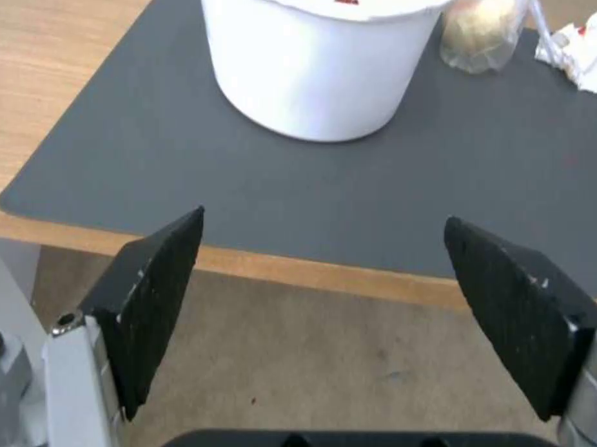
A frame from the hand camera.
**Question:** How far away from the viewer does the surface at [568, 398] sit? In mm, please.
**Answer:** 79 millimeters.

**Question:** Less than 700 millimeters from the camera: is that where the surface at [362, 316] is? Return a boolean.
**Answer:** False

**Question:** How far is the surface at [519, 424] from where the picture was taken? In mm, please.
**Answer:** 933 millimeters.

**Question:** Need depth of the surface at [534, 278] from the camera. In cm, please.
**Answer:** 8.6 centimeters.

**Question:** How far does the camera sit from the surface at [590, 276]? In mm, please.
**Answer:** 221 millimeters.

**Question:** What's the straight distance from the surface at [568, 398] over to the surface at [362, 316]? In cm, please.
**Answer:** 101.3 centimeters.

